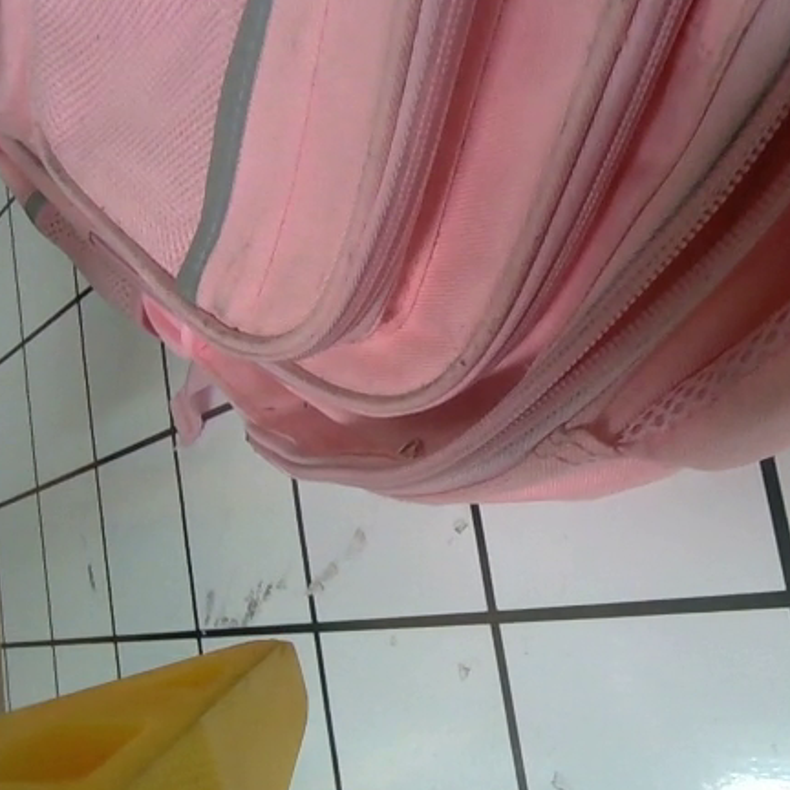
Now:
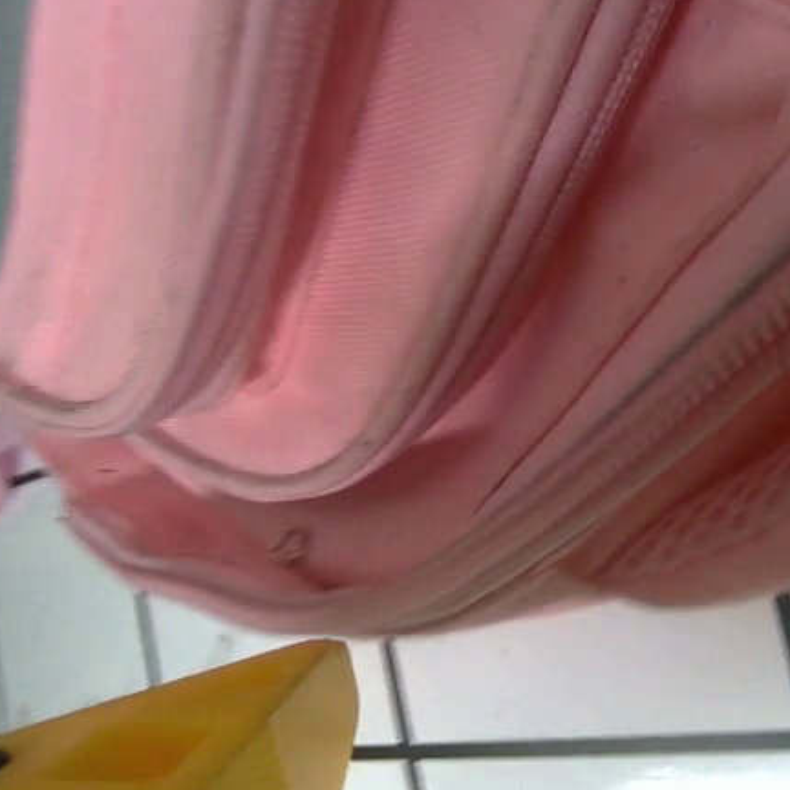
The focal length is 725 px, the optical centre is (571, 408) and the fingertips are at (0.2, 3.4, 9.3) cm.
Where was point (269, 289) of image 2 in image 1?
[406, 252]
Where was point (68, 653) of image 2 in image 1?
[244, 549]
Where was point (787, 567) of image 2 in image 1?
[732, 421]
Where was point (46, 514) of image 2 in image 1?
[233, 438]
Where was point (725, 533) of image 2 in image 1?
[692, 402]
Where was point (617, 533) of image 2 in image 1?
[629, 407]
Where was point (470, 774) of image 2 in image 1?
[541, 632]
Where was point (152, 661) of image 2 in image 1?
[305, 557]
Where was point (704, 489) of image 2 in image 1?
[692, 375]
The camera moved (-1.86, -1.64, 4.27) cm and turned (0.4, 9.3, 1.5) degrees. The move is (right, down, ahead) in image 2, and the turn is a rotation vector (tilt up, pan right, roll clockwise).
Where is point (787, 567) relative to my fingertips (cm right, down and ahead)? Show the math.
Match in image 1: (732, 421)
Lens distortion: small
With the camera's turn undone = (732, 421) rotated by (-0.4, -9.3, -1.5) degrees = (612, 423)
Disparity in x = 612 − 787 = -175 px
Pixels from centre = 612 − 571 = 41 px
Depth = (focal length × move right − pixels from centre × move ahead) / disparity = (725 × (-1.86) − 41 × 4.27) / (-175) = (-1348.5 − 175.07) / (-175) = -1523.57 / (-175) = 8.7 cm
Right of the camera = (x − centre x) × depth / focal length = (787 − 571) × 8.7 / 725 = 2.6 cm
Down from the camera = (y − centre y) × depth / focal length = (567 − 408) × 8.7 / 725 = 1.9 cm
Offset = (right, down, depth) − fingertips = (2.6, 1.9, 8.7) − (0.2, 3.4, 9.3) = (2.4, -1.5, -0.6) cm
If I closed now, would that point be between the fingertips? maybe
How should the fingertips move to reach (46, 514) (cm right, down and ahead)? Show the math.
Match in image 1: (233, 438)
Lens distortion: small
With the camera's turn undone = (233, 438) rotated by (-0.4, -9.3, -1.5) degrees = (77, 458)
Disparity in y = 458 − 514 = -56 px
Pixels from centre = 458 − 408 = 50 px
Depth = (focal length × move down − pixels from centre × move ahead) / disparity = (725 × (-1.64) − 50 × 4.27) / (-56) = (-1189 − 213.5) / (-56) = -1402.5 / (-56) = 25.0 cm
Right of the camera ≈ -18.4 cm
Down from the camera ≈ 3.7 cm
Offset = (right, down, depth) − fingertips = (-18.4, 3.7, 25.0) − (0.2, 3.4, 9.3) = (-18.6, 0.3, 15.7) cm
If I closed now, would that point be between the fingertips? no
